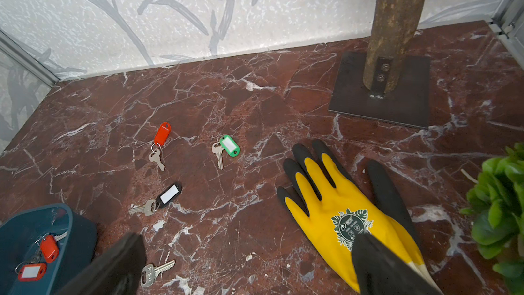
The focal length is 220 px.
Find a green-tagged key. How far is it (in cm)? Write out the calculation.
Pixel: (227, 142)
Edge pixels: (222, 136), (237, 154)
Size in the image = √((237 − 222)² + (154 − 136)²) = 23 px
True size ≈ 4.5 cm
Depth = focal length × true size / size in the image = 220 × 4.5 / 23 = 43.0 cm
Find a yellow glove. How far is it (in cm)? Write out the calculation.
Pixel: (337, 214)
Edge pixels: (322, 257), (375, 206)
Size in the image = √((375 − 322)² + (257 − 206)²) = 74 px
True size ≈ 8.4 cm
Depth = focal length × true size / size in the image = 220 × 8.4 / 74 = 25.0 cm
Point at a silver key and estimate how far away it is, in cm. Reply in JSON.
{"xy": [151, 271], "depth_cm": 31.8}
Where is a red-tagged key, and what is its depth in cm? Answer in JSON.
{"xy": [161, 135], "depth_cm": 44.8}
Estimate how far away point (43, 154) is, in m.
0.533
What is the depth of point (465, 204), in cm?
26.8
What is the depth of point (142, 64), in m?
0.658
